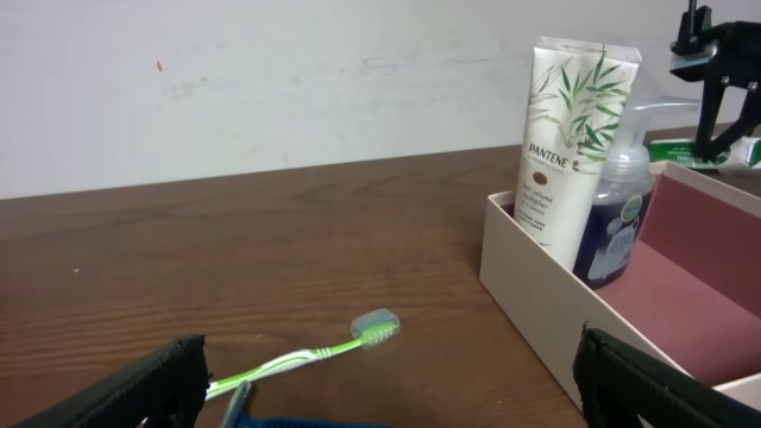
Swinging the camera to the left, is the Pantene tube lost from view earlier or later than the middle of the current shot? earlier
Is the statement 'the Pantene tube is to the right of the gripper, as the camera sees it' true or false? true
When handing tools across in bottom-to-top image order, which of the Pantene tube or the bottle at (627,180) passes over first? the bottle
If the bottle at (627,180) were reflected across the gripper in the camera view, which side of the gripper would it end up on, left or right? left
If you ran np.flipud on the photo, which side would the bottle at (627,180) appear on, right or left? right
